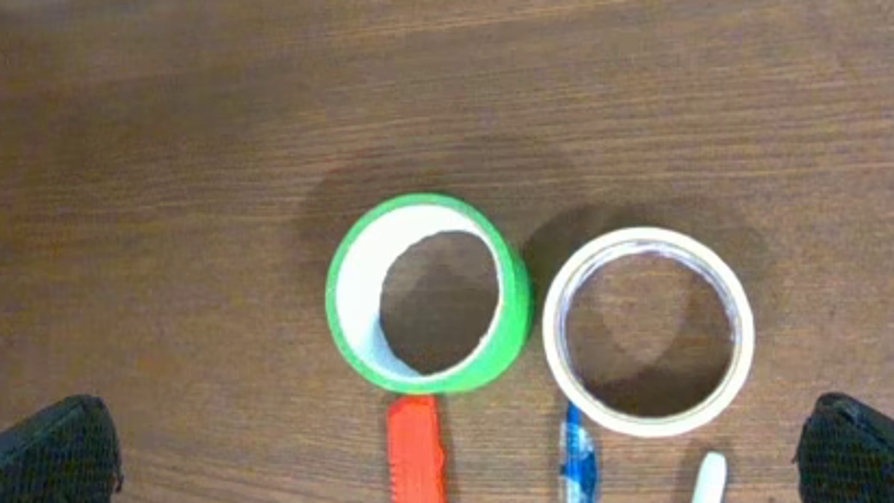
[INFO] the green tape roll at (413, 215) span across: 94 millimetres
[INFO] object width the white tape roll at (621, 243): 91 millimetres
